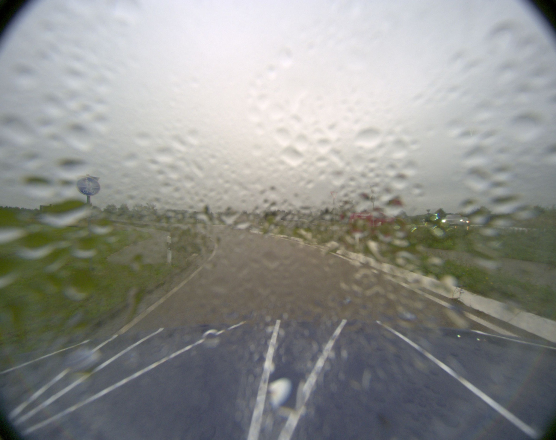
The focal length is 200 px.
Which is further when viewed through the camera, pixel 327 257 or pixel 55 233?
pixel 55 233

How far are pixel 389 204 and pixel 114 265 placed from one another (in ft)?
83.4

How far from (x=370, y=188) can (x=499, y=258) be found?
9.65 meters

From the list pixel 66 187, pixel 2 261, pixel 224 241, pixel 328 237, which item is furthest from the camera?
pixel 224 241

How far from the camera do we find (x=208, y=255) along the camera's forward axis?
10181 mm

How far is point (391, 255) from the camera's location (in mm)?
6832

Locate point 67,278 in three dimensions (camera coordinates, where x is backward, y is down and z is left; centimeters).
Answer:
(-608, 176, 658)

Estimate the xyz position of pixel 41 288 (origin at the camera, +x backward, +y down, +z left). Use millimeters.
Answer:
(-5239, 1782, 6370)

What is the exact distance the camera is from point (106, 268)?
7051mm

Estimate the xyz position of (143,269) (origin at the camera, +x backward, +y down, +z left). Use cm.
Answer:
(-692, 168, 480)

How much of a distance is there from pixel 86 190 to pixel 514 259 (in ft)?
44.5

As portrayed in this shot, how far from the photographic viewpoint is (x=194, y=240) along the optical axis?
10.5 m

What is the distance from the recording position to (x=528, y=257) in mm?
5887

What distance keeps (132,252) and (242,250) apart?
18.9ft

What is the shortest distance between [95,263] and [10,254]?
3.97 m

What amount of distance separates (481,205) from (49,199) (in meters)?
78.9

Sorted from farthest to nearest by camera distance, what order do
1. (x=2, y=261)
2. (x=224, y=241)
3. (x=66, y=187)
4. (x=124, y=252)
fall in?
(x=224, y=241), (x=124, y=252), (x=2, y=261), (x=66, y=187)

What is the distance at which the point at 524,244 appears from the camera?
6313mm

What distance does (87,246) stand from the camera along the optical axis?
468 inches

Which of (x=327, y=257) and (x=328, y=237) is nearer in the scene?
(x=327, y=257)

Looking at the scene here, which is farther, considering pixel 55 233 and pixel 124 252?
pixel 55 233

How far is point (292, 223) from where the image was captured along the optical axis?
24985 mm

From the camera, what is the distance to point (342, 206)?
40544 millimetres
